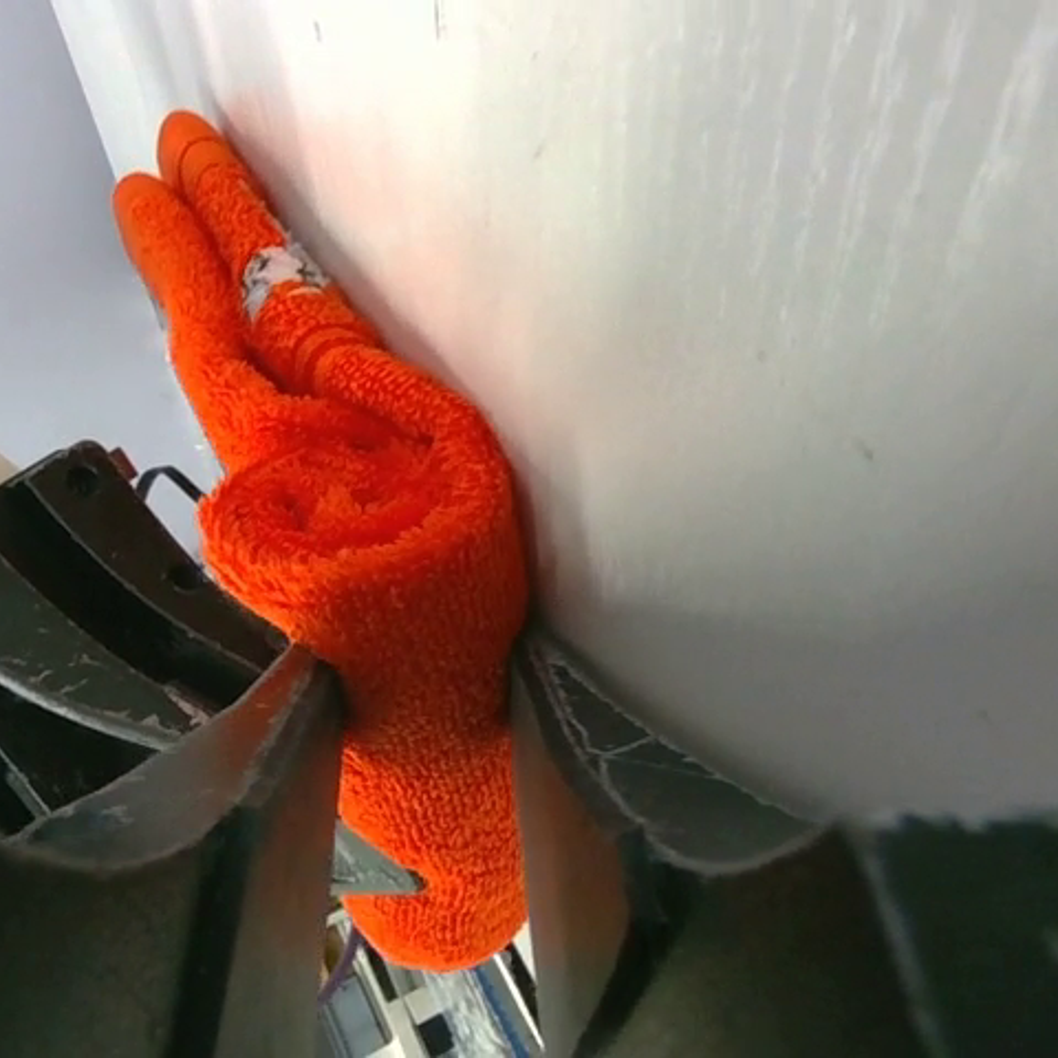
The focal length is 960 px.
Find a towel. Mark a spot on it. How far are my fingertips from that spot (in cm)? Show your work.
Where the fingertips would meet: pixel (425, 640), depth ≈ 15.0 cm
Towel: pixel (360, 519), depth ≈ 12.7 cm
Ahead = object depth − fingertip depth = 12.7 − 15.0 = -2.3 cm
Right of the fingertips ≈ -0.8 cm
Down from the fingertips ≈ -1.9 cm
Distance = √(ahead² + right² + down²) = √((-2.3)² + (-0.8)² + (-1.9)²) = 3.1 cm
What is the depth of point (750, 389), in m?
0.072
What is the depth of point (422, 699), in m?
0.129
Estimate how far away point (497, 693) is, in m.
0.135
